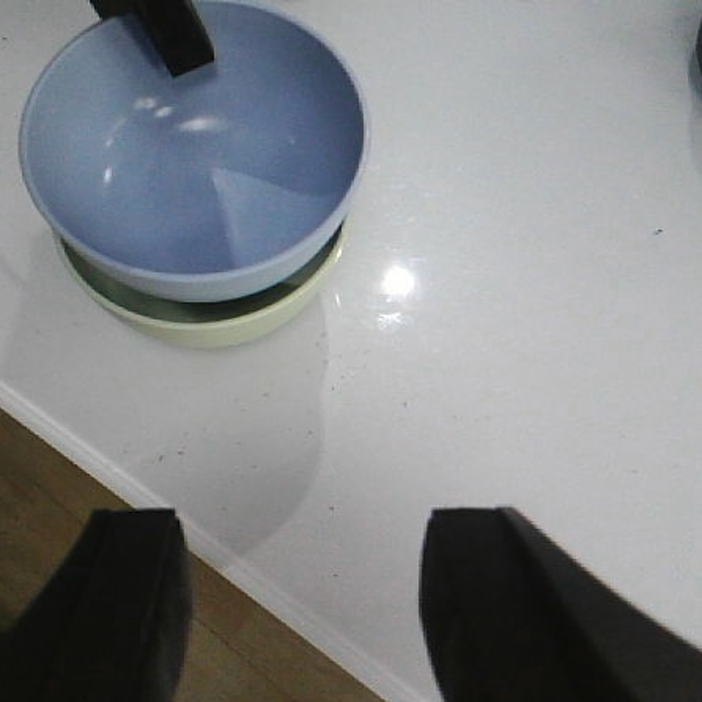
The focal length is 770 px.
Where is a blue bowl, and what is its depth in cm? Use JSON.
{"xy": [199, 184], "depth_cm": 38.1}
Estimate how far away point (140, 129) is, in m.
0.37
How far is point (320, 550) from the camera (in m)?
0.34
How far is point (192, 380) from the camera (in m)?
0.38
